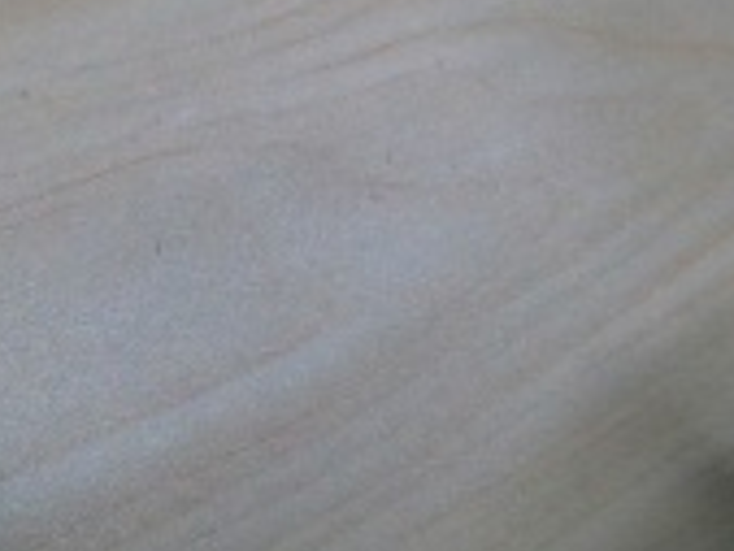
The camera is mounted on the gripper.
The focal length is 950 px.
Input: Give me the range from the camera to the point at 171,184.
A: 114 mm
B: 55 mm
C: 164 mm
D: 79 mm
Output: A
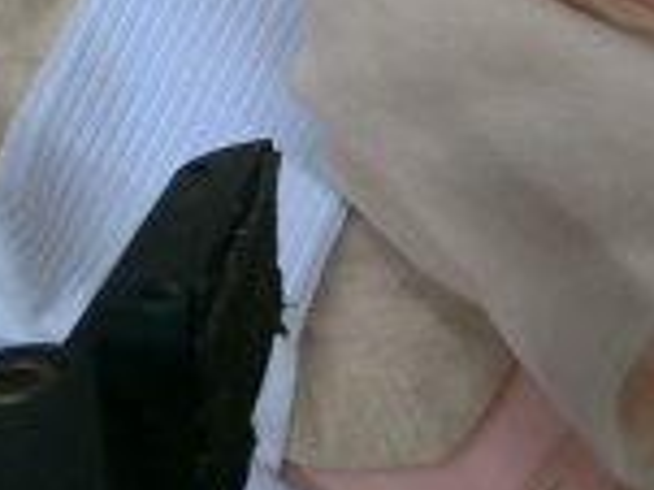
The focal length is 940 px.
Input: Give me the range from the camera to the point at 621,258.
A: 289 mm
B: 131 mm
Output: B
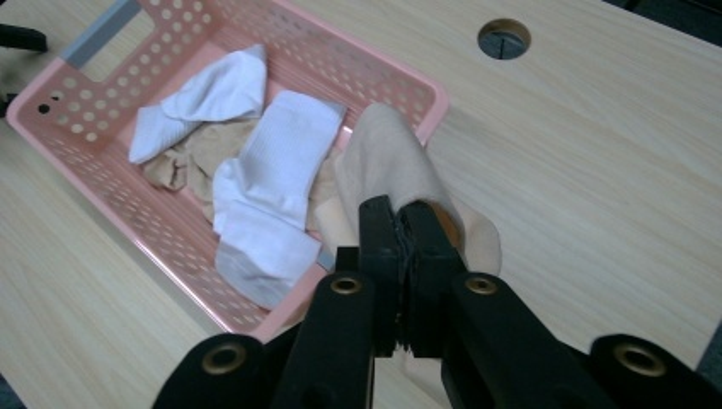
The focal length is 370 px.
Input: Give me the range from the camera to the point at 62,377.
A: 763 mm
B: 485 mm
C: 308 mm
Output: C
